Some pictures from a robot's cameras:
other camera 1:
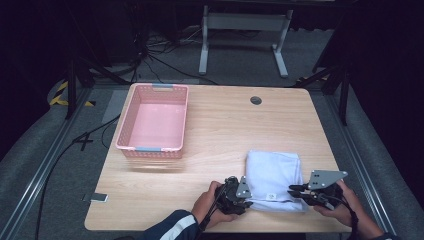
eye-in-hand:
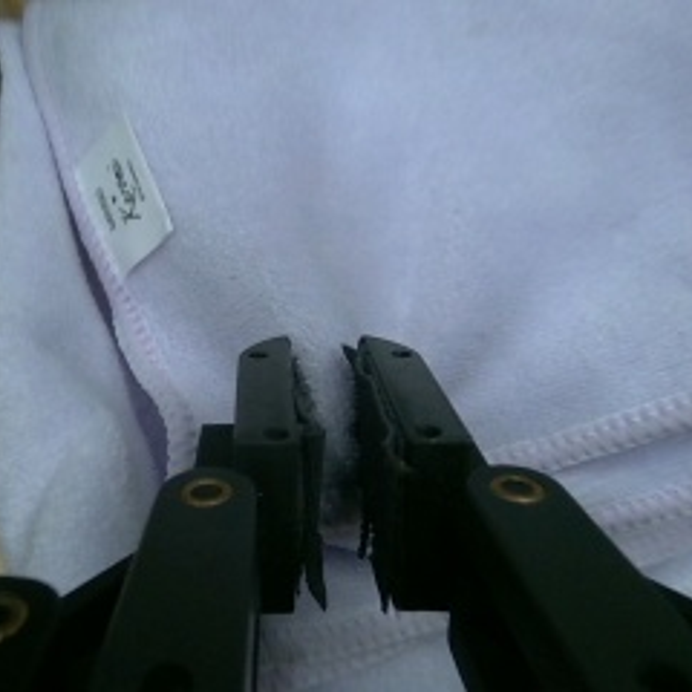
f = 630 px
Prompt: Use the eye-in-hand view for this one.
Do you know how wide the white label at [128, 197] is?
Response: Around 2.1 cm, I'd say.

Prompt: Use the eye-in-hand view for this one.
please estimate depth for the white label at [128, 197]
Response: Its depth is about 16.7 cm.

